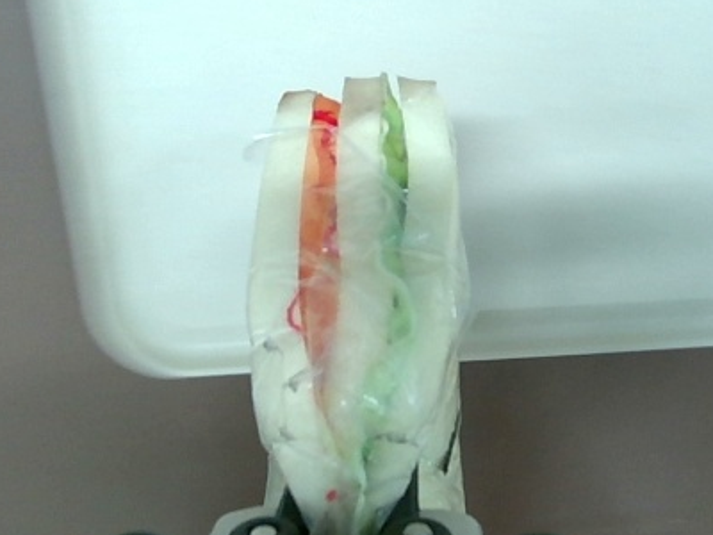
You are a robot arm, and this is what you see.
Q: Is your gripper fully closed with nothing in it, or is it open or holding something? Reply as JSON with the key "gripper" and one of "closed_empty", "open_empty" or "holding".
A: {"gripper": "holding"}
Q: which of the sandwich near <357, 304> and the point at <47, 54> does the camera see from farther away
A: The point at <47, 54>.
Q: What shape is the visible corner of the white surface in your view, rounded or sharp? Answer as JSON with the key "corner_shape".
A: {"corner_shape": "rounded"}
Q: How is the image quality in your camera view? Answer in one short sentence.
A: The image is somewhat soft and grainy, but bright enough to see clearly.
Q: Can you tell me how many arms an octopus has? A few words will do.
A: Eight arms
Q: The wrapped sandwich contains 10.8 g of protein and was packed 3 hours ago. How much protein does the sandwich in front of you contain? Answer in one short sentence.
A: The sandwich contains 10.8 g of protein.
Q: So is the tray near <640, 34> further from the camera than 38cm, would you say? Yes or no?
A: No.
Q: Tell me if the point at <578, 268> is beyond 39cm from the camera. Yes or no?
A: No.
